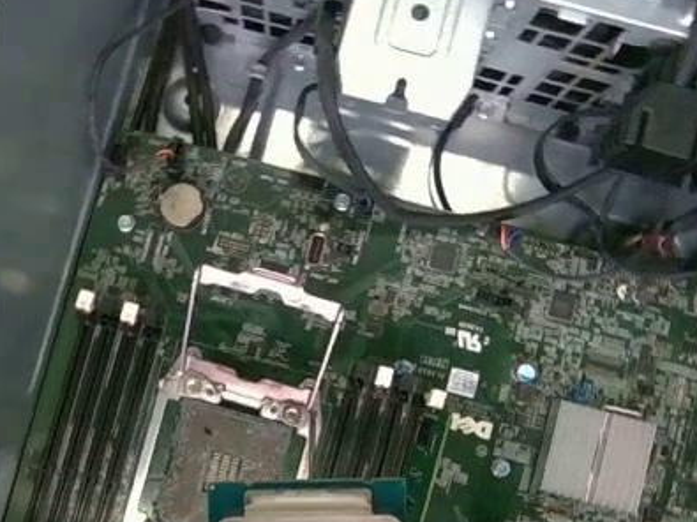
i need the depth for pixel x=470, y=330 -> 32.6 cm
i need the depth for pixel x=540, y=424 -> 32.3 cm
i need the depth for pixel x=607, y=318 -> 33.3 cm
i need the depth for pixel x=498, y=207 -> 34.9 cm
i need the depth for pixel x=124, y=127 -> 33.8 cm
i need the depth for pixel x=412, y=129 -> 35.1 cm
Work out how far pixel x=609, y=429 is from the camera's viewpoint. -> 31.6 cm
